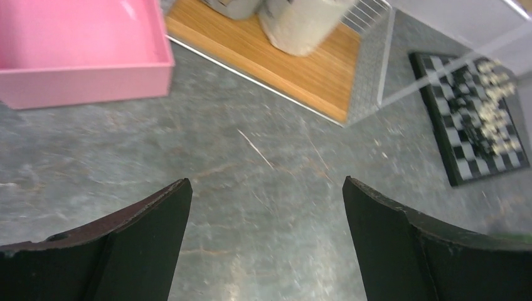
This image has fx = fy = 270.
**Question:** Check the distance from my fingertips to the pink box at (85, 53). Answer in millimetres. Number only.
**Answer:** 286

